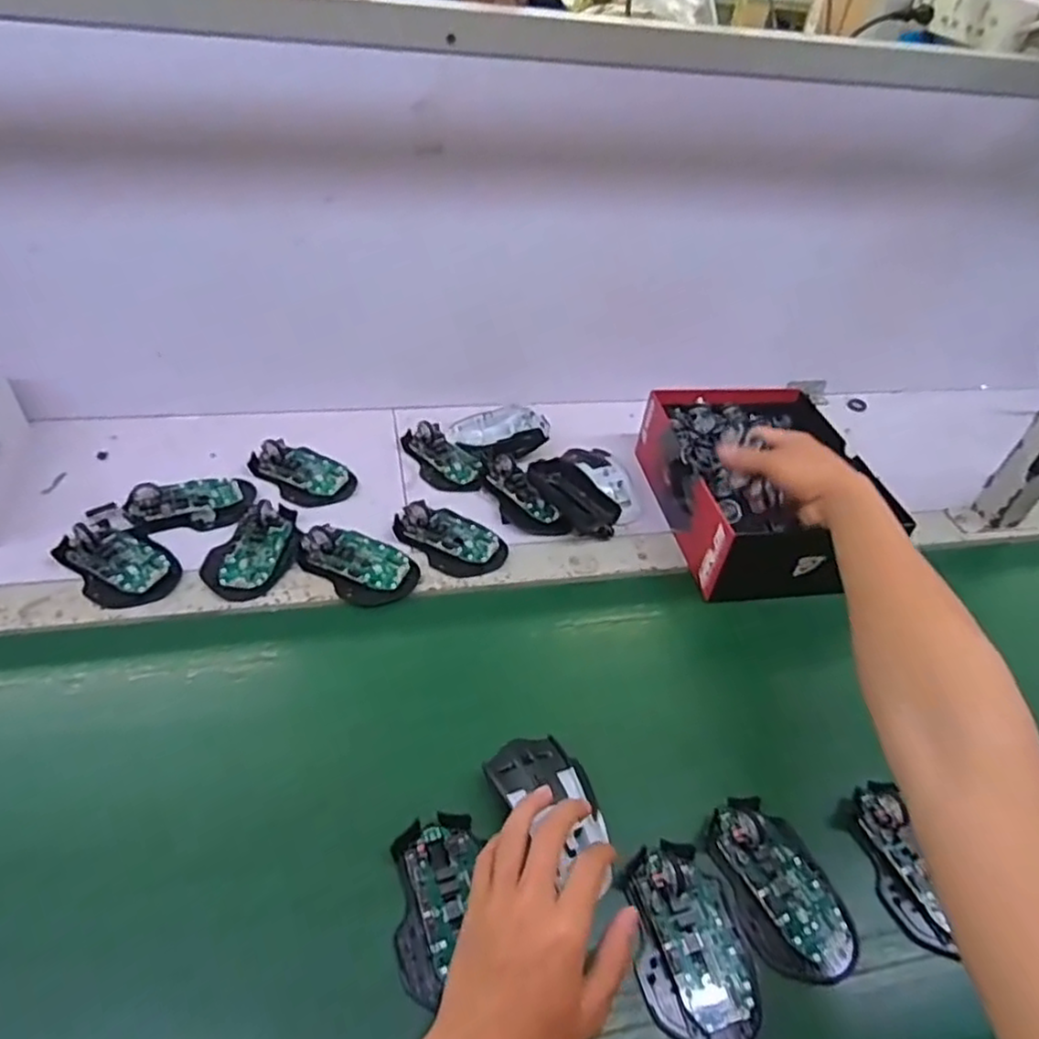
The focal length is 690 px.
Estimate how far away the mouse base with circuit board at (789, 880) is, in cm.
47.1
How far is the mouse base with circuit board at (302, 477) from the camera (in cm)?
72.9
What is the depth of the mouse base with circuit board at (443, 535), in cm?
68.1
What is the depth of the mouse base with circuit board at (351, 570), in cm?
64.3
